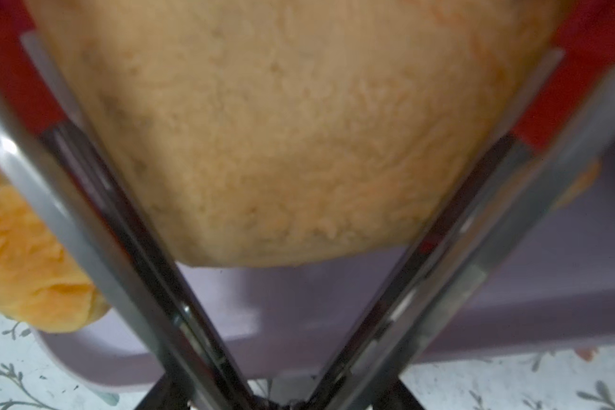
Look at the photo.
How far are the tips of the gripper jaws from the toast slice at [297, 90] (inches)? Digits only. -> 3.1
